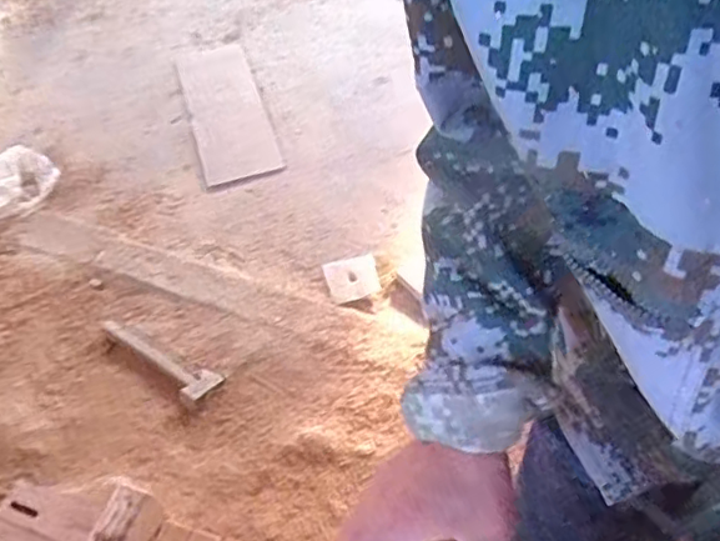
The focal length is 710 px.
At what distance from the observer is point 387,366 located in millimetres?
1589

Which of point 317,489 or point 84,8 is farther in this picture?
point 84,8

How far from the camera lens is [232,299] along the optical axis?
170.3cm

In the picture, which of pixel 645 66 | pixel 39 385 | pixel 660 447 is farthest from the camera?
pixel 39 385

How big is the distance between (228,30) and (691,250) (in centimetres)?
224.3

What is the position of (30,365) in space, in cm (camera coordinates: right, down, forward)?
(-74.5, 21.4, 158.4)

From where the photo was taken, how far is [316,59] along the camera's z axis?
2.241m

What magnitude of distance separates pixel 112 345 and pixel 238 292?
1.033ft

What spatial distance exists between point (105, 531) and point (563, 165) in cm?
70.7

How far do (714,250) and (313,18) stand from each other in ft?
7.339

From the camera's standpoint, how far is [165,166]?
1976mm

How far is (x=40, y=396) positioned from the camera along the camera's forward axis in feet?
5.037

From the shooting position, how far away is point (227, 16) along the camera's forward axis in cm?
234.5

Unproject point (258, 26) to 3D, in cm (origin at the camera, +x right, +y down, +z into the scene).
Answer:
(-33.2, -79.9, 232.1)

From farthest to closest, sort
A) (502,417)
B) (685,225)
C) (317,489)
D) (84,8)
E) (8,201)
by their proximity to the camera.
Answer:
(84,8) > (8,201) > (317,489) > (502,417) > (685,225)

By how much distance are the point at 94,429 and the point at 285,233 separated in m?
0.673

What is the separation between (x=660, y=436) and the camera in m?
0.551

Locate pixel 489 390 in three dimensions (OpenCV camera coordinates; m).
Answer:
(0.084, 0.078, 0.458)

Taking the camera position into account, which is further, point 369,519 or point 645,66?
point 369,519

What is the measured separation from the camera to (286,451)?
145.8 cm

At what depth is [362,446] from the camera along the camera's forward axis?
143.9cm

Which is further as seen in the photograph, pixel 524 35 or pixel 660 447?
pixel 660 447

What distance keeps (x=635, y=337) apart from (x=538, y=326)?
12.5 centimetres
